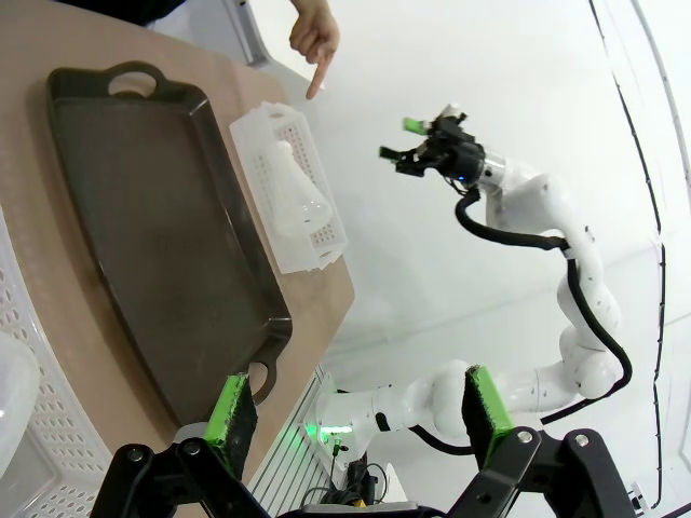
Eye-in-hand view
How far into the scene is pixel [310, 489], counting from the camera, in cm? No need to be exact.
roughly 84 cm
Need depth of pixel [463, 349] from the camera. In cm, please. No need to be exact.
roughly 178 cm
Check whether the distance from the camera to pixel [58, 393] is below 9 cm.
no
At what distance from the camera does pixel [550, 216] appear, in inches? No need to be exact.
roughly 24 in
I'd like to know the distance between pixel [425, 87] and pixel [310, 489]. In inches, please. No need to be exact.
roughly 56 in
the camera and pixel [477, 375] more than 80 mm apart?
yes
